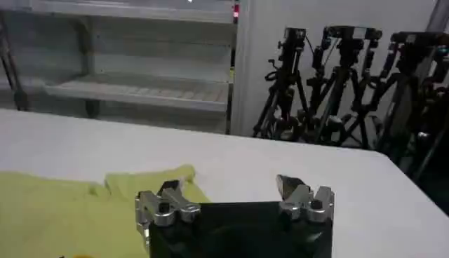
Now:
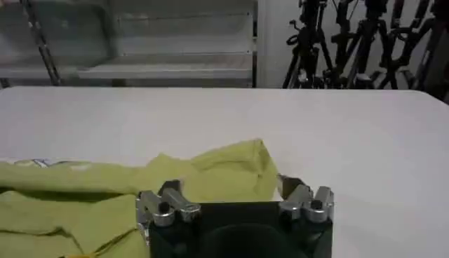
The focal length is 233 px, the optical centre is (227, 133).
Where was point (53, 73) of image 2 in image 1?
[15, 85]
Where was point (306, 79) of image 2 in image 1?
[280, 118]
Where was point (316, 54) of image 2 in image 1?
[292, 95]
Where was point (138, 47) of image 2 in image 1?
[116, 65]
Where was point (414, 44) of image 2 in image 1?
[381, 93]
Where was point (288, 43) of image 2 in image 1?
[266, 78]
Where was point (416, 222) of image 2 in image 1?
out of view
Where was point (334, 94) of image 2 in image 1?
[299, 148]
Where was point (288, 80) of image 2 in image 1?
[264, 117]
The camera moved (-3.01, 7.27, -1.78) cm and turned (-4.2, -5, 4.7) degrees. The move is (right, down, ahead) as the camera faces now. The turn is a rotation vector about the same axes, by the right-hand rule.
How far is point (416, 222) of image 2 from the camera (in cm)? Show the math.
Match in image 1: out of view, so can't triangulate
Depth by eye ~ 22.5 cm
